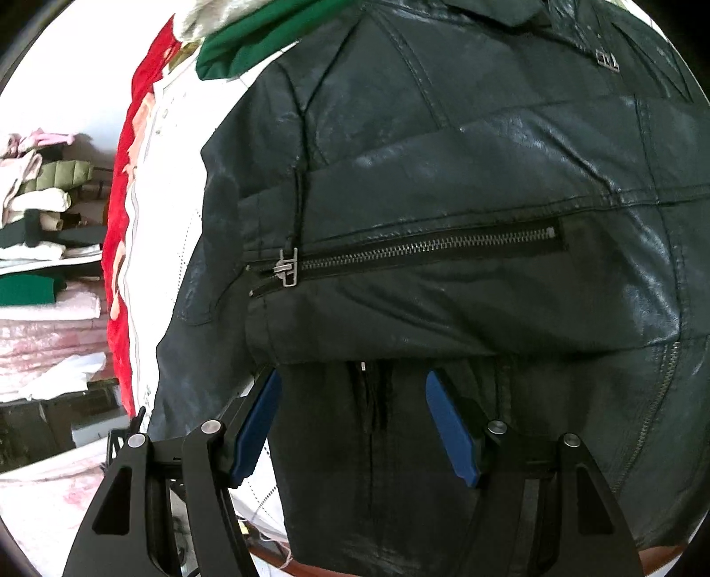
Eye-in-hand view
[request] How distant is the spot at pixel 476,446 from the spot at pixel 495,362 (centimetres)? Roughly is fine.
[reply] 9 cm
[request] Checking: how far is the spot at pixel 581,362 from the spot at pixel 559,257 (centimetres)? Roughly is fine.
[reply] 6 cm
[request] the depth at the spot at pixel 495,362 (centimetres)? Roughly is fine.
[reply] 14 cm
[request] The spot at pixel 219,138 — depth (centimetres)? Roughly is fine.
[reply] 20 cm
[request] The spot at pixel 476,446 further away than the spot at pixel 581,362? (Y/N)
[reply] N
